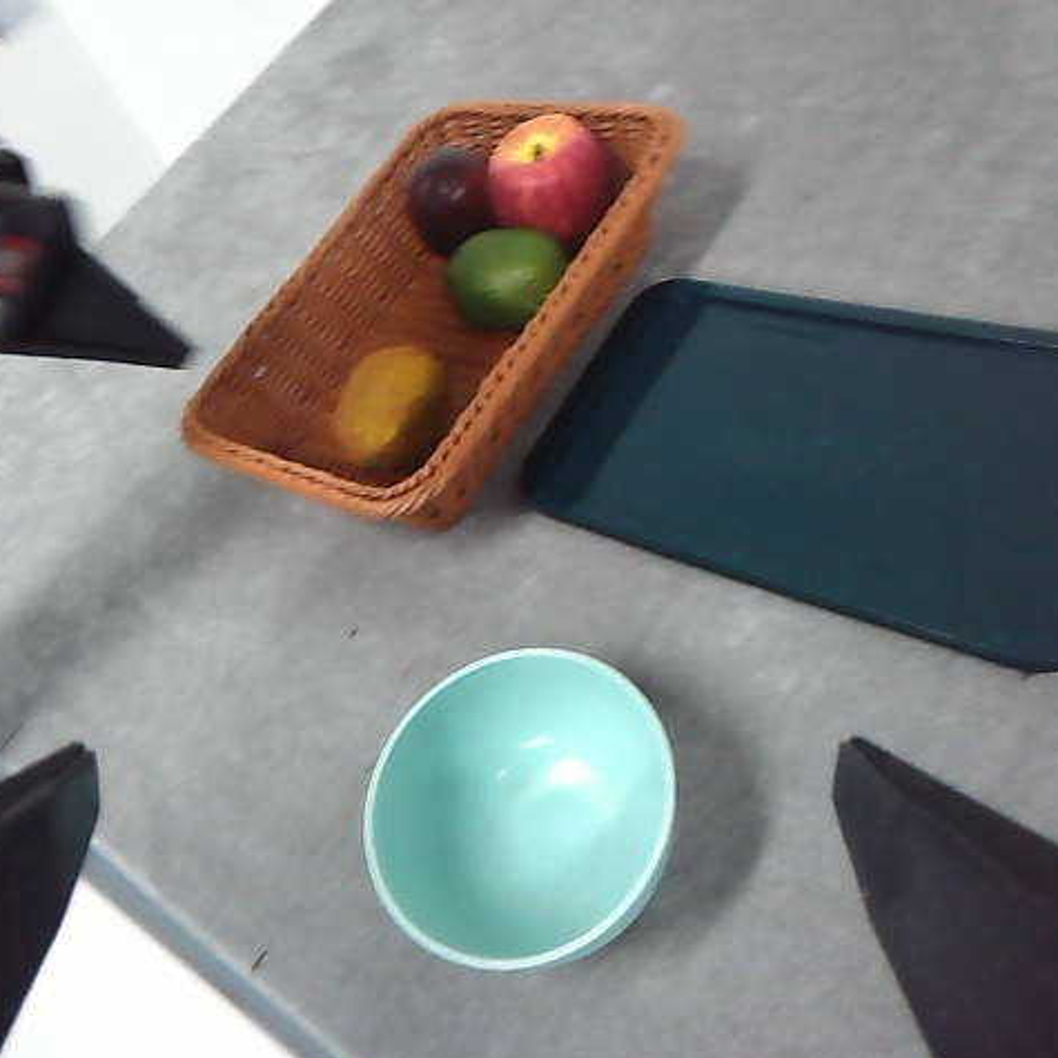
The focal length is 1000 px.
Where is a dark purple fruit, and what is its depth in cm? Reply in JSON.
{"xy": [451, 206], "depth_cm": 59.2}
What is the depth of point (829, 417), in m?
0.47
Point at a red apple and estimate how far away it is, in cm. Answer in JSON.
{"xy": [549, 172], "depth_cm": 54.9}
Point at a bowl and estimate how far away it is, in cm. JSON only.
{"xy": [520, 811], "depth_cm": 42.1}
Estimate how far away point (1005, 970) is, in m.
0.09
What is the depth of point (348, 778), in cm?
46.9
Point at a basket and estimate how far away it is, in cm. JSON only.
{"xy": [370, 288], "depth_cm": 62.9}
